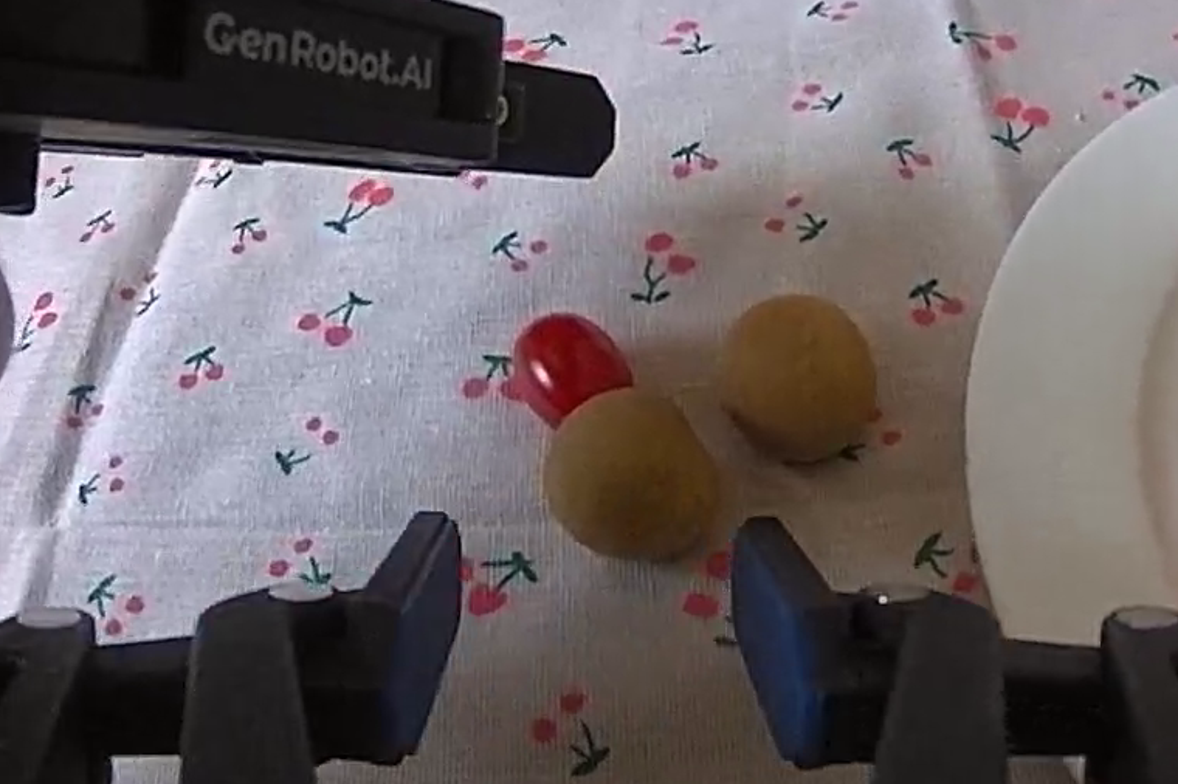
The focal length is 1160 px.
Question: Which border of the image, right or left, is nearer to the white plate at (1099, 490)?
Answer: right

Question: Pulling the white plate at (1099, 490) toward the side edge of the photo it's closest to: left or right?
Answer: right

